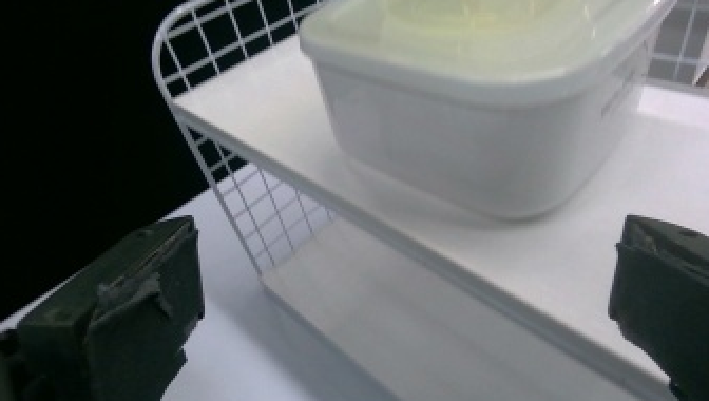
Depth to the spot at pixel (587,136), please. Answer in a sentence.

In this image, the depth of the spot at pixel (587,136) is roughly 6.2 inches.

Distance of the spot at pixel (579,393) from the lens? Answer in a sentence.

Measured from the camera, the spot at pixel (579,393) is 11.7 inches away.

Please give distance of the spot at pixel (579,87) from the spot at pixel (334,220). Answer in a sentence.

A straight line from the spot at pixel (579,87) to the spot at pixel (334,220) would be 14.0 inches long.

Report the depth value at the spot at pixel (496,395). Answer in a sentence.

From where the picture was taken, the spot at pixel (496,395) is about 12.1 inches away.

Estimate how far from the lens the spot at pixel (334,220) is. Answer in a sentence.

The distance from the camera to the spot at pixel (334,220) comes out to 18.6 inches.

Using depth, how far is the spot at pixel (587,136) from the spot at pixel (351,89)? Answer in a sentence.

The Euclidean distance from the spot at pixel (587,136) to the spot at pixel (351,89) measures 3.5 inches.

How far away does the spot at pixel (458,163) sit from the point where this was shot? Answer in a sentence.

The depth of the spot at pixel (458,163) is 6.5 inches.

